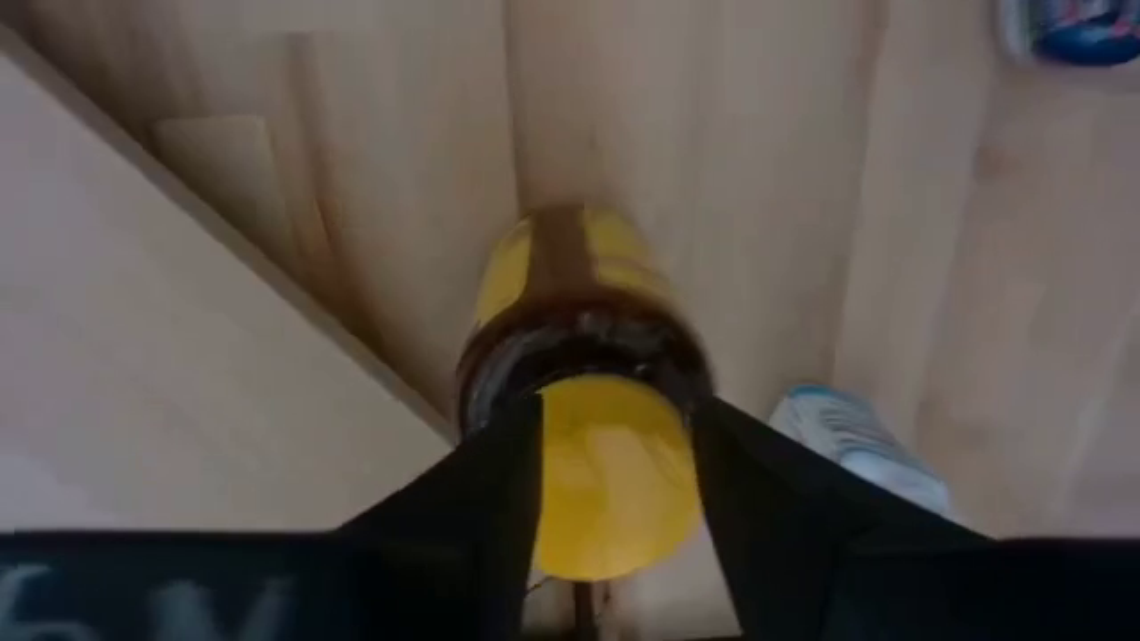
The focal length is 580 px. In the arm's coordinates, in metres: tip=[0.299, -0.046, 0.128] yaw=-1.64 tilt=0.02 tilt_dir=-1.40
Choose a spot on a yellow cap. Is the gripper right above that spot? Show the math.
Yellow cap: at (618, 474)
Going straight down, the gripper lands at: (622, 401)
Error right in the image ≈ -0.001 m
Error up in the image ≈ -0.013 m
Image right, in the arm's axes = (cos(yaw), sin(yaw)) = (cos(-1.64), sin(-1.64)) = (-0.069, -0.998)
Image up, in the arm's axes = (-sin(yaw), cos(yaw)) = (0.998, -0.069)
Move = error right · image right + error up · image up = -0.001 · (-0.069, -0.998) + (-0.013) · (0.998, -0.069) = (-0.013, 0.002) m
Target = tip + move = (0.299, -0.046) + (-0.013, 0.002) = (0.286, -0.044) m
Length of the move = √((-0.013)² + 0.002²) = 0.013 m
Lined up (within 0.02 m)? 0.013 < 0.02, so yes
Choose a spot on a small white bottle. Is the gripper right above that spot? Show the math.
Small white bottle: at (822, 417)
Going straight down, the gripper lands at: (622, 401)
Error right in the image ≈ 0.101 m
Error up in the image ≈ -0.070 m
Image right, in the arm's axes = (cos(yaw), sin(yaw)) = (cos(-1.64), sin(-1.64)) = (-0.069, -0.998)
Image up, in the arm's axes = (-sin(yaw), cos(yaw)) = (0.998, -0.069)
Move = error right · image right + error up · image up = 0.101 · (-0.069, -0.998) + (-0.070) · (0.998, -0.069) = (-0.077, -0.096) m
Target = tip + move = (0.299, -0.046) + (-0.077, -0.096) = (0.222, -0.142) m
Length of the move = √((-0.077)² + (-0.096)²) = 0.123 m
Lined up (within 0.02 m)? 0.123 ≥ 0.02, so no
